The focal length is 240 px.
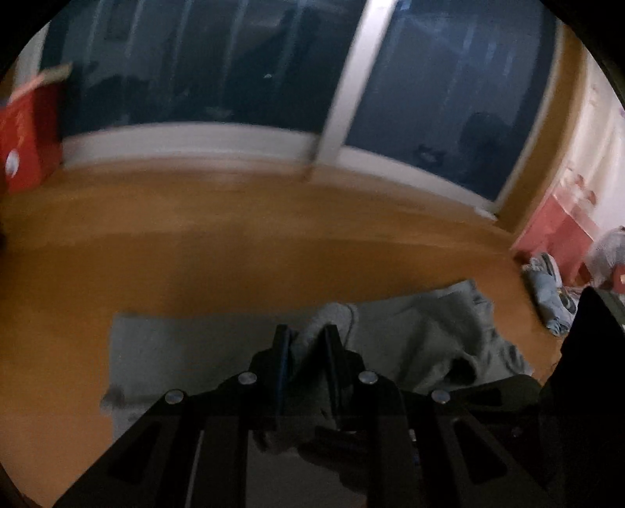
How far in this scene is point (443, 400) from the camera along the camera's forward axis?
0.212 feet

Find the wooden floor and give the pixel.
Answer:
[242, 250]

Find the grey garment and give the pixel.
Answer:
(422, 336)

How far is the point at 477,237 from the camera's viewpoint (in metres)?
0.544
